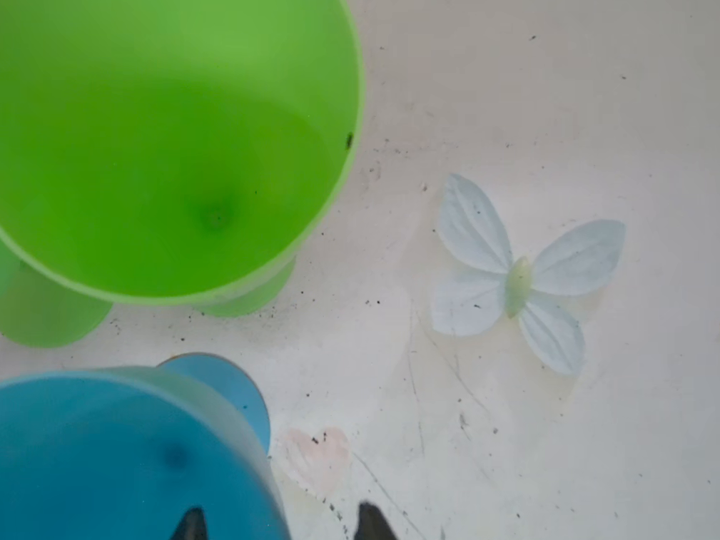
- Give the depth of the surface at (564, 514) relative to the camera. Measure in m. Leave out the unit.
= 0.269
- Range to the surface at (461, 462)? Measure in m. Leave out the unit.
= 0.262
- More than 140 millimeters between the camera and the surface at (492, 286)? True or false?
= True.
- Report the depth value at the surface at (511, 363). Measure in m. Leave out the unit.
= 0.274
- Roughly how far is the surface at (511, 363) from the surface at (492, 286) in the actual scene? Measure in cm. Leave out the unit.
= 3.9
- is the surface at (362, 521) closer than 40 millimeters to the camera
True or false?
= False.
